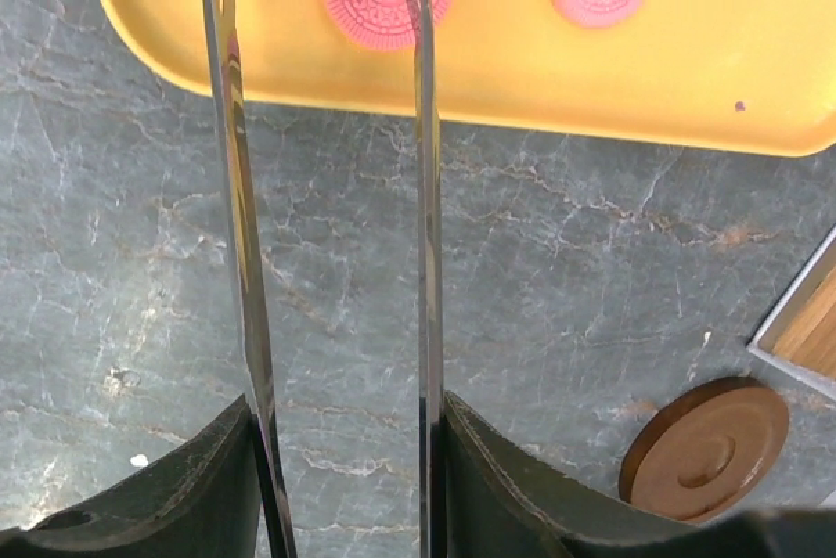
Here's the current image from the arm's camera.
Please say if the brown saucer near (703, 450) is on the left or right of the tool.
right
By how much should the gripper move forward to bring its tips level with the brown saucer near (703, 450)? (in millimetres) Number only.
85
